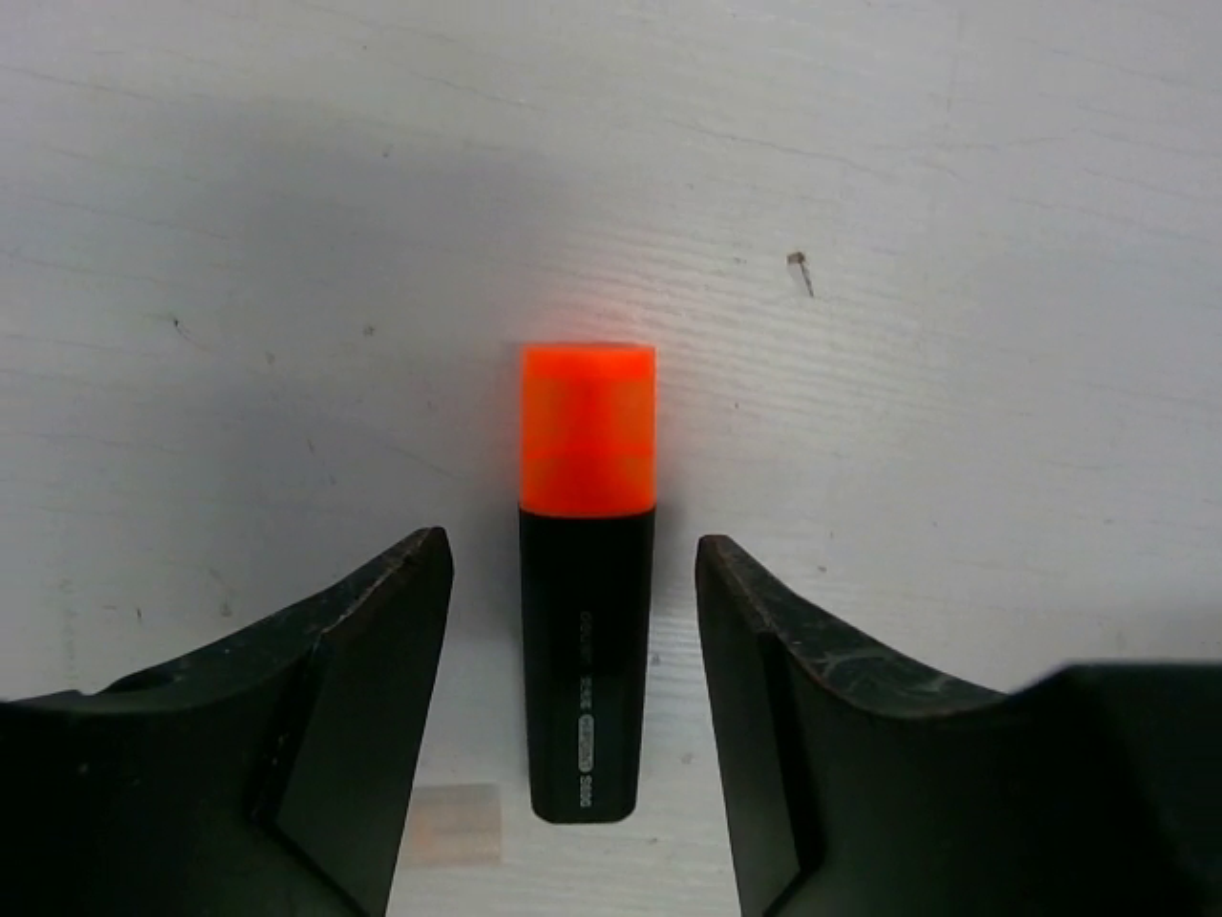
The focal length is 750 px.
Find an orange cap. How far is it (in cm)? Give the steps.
Position in the image: (587, 392)
Endpoints: (588, 344), (588, 516)
Size in pixels = 516 - 344 = 172 px
True size ≈ 3.3 cm
Depth = focal length · true size / size in pixels = 750 · 3.3 / 172 = 14.4 cm
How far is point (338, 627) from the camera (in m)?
0.095
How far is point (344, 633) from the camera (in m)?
0.093
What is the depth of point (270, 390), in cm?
15.1
